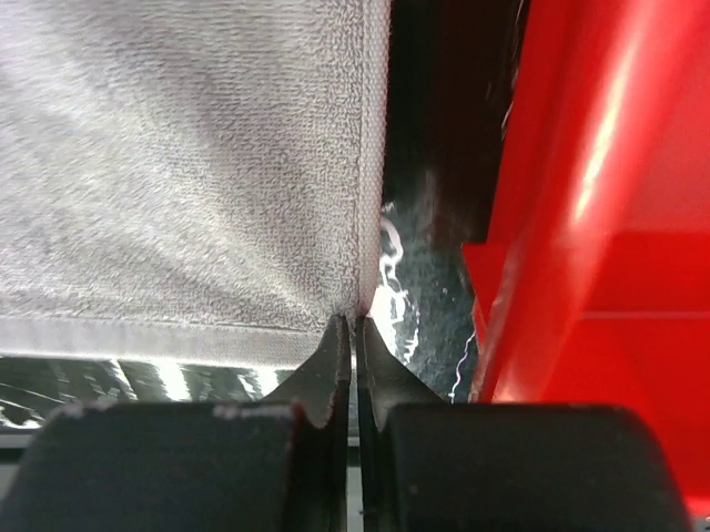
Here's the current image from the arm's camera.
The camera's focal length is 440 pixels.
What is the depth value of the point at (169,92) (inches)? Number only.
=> 4.9
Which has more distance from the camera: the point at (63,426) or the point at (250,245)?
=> point at (250,245)
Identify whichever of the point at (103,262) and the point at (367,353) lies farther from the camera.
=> point at (103,262)
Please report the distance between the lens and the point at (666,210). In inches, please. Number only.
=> 6.1
